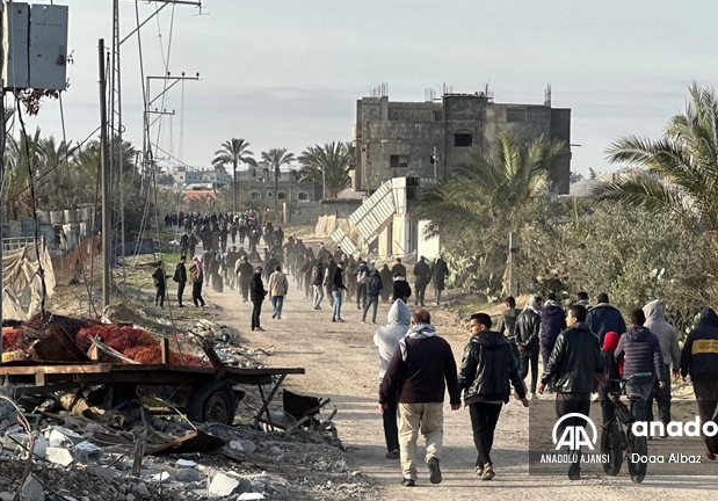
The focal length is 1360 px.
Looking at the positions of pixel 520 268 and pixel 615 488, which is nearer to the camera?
pixel 615 488

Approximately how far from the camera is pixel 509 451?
15.0m

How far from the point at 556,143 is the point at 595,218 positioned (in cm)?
1799

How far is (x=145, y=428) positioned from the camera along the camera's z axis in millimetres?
14025

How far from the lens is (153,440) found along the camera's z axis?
551 inches

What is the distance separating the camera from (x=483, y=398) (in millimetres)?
12856

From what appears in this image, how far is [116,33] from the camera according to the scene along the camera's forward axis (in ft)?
128

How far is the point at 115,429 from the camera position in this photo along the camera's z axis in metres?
14.3

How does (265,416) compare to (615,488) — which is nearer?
(615,488)

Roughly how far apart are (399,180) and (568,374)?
148 feet

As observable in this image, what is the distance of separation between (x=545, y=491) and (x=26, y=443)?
15.4ft

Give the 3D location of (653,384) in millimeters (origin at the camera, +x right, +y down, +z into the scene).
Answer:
(2901, 1317, 13188)

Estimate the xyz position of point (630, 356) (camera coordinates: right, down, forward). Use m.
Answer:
(2.66, 1.04, 13.17)

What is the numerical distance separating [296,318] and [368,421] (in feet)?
59.4

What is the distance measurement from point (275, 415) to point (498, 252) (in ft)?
81.3

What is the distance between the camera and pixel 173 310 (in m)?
37.2

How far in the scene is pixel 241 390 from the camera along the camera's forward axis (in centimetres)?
1673

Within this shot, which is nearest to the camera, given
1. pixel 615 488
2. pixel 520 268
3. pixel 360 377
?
pixel 615 488

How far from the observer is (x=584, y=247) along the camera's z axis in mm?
29976

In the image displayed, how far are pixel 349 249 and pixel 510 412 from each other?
4508cm

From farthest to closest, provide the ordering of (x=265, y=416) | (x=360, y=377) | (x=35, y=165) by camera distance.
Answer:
(x=35, y=165) → (x=360, y=377) → (x=265, y=416)

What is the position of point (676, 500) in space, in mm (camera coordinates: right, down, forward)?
(2804, 2206, 11768)
